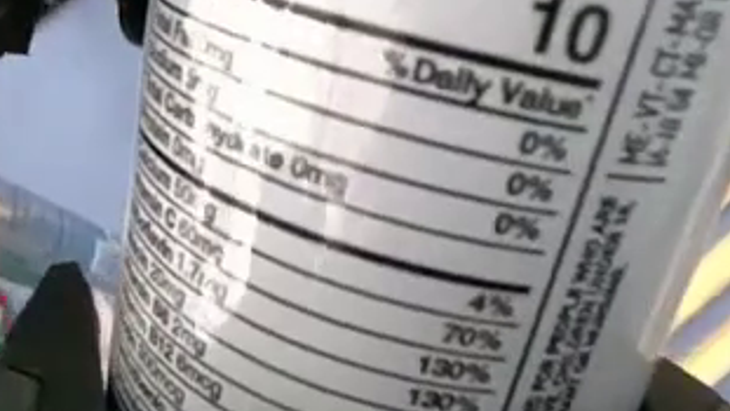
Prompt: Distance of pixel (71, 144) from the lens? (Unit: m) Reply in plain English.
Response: Measured from the camera, pixel (71, 144) is 0.584 meters away.

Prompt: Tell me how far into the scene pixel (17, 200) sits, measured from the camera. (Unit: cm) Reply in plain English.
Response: From where the picture was taken, pixel (17, 200) is about 40.8 centimeters away.

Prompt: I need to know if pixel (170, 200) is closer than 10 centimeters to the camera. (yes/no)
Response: Yes

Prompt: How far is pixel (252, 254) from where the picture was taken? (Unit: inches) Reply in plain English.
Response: The distance between the lens and pixel (252, 254) is 2.6 inches.

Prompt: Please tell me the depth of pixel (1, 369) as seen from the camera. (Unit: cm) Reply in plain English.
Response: Pixel (1, 369) lies at roughly 7.4 centimeters from the camera.

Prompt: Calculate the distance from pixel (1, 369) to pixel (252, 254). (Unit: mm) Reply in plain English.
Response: Measured point to point, pixel (1, 369) and pixel (252, 254) are 31 millimeters apart.

